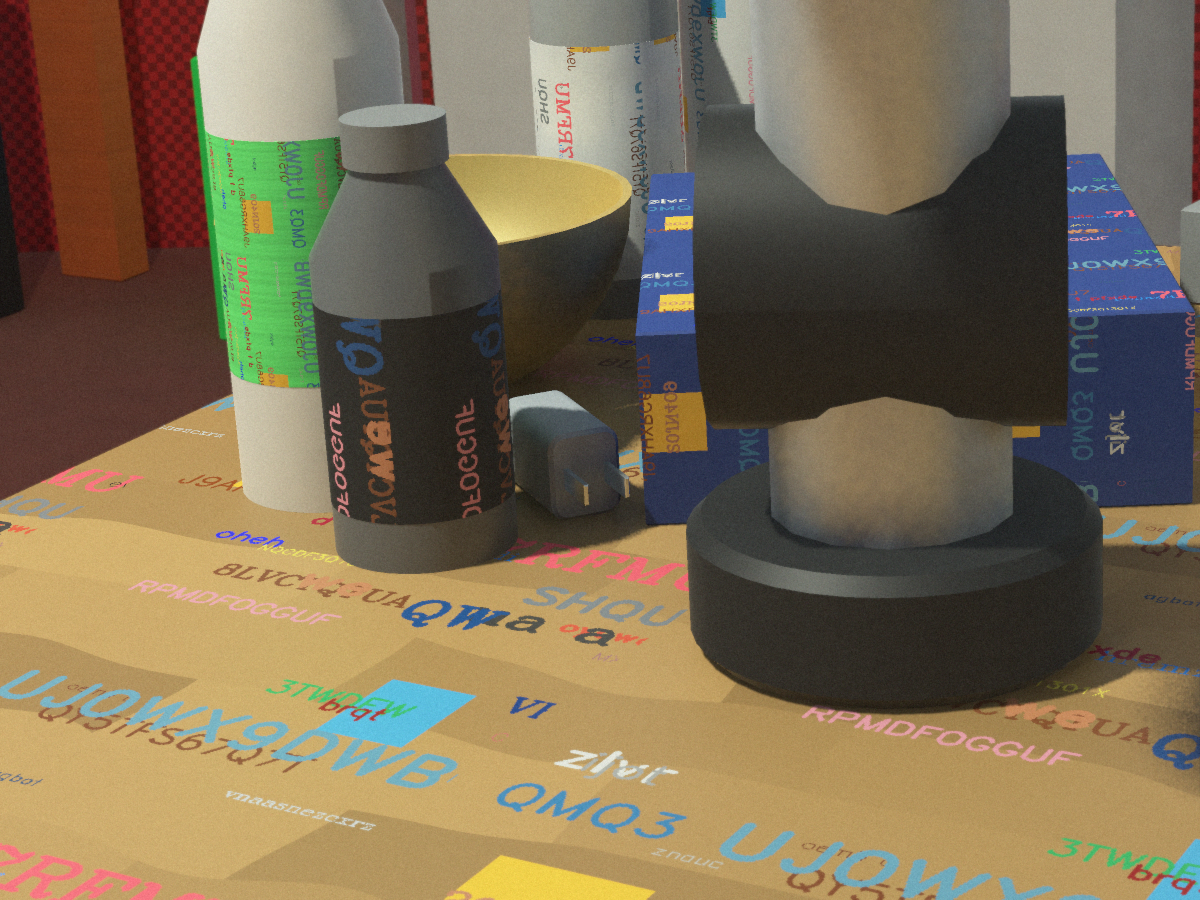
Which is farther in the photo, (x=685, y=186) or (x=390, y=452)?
(x=685, y=186)

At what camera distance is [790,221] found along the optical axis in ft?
2.129

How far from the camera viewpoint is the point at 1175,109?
2.630 m

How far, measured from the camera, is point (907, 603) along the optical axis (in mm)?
657

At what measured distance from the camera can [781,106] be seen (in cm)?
64.8

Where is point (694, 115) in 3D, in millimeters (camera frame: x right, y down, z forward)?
(36, -127, 1034)

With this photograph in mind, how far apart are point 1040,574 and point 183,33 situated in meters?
3.813

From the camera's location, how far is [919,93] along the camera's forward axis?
24.98 inches

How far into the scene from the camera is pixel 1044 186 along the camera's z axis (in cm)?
64.3

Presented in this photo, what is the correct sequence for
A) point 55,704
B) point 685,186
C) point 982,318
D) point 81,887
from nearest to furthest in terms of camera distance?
point 81,887
point 982,318
point 55,704
point 685,186

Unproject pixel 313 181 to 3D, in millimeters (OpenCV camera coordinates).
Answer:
(-84, -78, 796)

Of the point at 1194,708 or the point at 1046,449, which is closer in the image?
the point at 1194,708

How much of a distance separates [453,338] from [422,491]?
1.77 inches

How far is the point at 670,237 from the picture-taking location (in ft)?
2.900

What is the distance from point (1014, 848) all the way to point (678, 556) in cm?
20.0

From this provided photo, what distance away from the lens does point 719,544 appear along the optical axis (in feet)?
2.255

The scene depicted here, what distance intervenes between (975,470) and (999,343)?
4.2 cm
